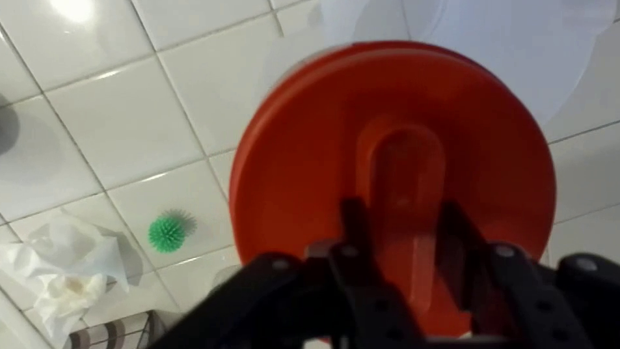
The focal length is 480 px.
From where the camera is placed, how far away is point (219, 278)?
0.554m

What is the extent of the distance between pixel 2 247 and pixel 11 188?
75 millimetres

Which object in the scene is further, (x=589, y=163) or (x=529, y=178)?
(x=589, y=163)

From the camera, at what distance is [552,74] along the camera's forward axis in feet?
1.549

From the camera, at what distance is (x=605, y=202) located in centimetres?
55.6

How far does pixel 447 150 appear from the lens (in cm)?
16.3

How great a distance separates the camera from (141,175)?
0.487 metres

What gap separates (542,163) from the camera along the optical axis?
0.167 meters

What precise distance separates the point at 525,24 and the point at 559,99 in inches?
3.64

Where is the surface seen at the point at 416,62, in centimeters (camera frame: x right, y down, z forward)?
(3.4, -3.6, 15.3)

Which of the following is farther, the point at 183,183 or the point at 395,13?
the point at 183,183

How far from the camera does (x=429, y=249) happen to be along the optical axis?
0.162 meters

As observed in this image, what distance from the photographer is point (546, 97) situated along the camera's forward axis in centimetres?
48.4

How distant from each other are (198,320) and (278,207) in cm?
7.3

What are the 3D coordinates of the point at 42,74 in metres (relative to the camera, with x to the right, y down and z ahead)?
(-0.239, -0.089, 0.432)

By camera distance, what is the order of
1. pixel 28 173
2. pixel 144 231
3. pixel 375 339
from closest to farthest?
1. pixel 375 339
2. pixel 28 173
3. pixel 144 231

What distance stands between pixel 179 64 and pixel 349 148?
0.319 metres

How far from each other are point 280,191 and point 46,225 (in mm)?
431

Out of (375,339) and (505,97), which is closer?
(375,339)

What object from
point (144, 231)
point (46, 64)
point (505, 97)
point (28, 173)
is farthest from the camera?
point (144, 231)

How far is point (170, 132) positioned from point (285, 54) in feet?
0.446

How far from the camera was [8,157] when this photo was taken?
467 millimetres

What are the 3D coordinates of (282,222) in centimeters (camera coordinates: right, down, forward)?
(-1.0, 1.7, 17.1)
